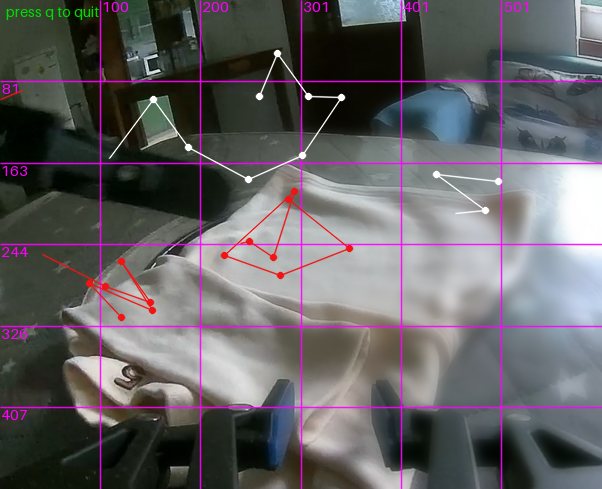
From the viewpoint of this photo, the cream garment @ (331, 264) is 323 millimeters away.
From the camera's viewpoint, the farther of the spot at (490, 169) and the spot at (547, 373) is the spot at (490, 169).
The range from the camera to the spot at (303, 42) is 2432 millimeters.
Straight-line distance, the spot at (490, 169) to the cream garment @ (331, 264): 254 millimeters.
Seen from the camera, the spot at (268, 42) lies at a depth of 2481 millimeters.
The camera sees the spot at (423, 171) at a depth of 469 millimeters.
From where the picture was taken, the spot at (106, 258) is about 419 millimeters away.
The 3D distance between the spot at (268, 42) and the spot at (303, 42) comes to 227 millimeters.
